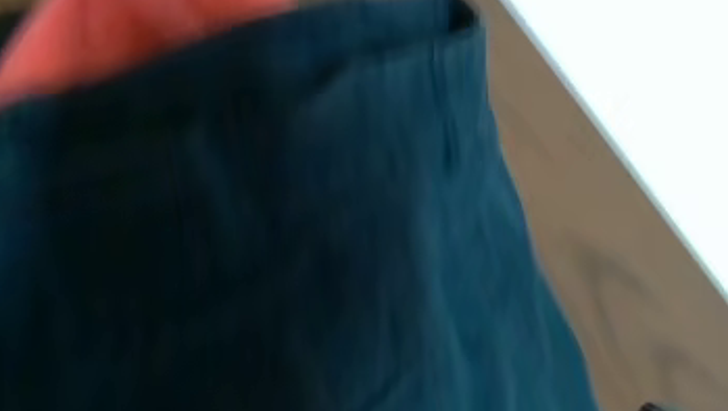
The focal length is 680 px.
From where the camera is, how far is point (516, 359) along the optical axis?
0.907 feet

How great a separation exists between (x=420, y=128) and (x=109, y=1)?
0.385ft

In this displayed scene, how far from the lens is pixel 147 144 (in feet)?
0.66

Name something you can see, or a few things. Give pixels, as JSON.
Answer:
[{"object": "navy garment", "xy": [259, 286]}]

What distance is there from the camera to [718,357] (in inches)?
20.21

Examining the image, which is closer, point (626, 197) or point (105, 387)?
point (105, 387)

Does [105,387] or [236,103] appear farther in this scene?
[236,103]

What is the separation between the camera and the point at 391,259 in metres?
0.23

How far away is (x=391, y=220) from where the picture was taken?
0.762ft

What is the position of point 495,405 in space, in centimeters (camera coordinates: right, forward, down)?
(5.0, 26.4, 7.7)

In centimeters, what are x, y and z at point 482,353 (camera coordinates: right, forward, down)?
(4.5, 26.3, 5.6)

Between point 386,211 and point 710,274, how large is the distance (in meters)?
0.39

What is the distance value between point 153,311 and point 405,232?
9.1 cm

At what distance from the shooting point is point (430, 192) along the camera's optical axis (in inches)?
9.64

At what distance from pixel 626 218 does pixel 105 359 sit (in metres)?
0.40

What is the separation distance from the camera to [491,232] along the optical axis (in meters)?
0.27

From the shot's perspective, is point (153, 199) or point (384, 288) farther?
point (384, 288)

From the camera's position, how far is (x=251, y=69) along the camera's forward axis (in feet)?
0.69
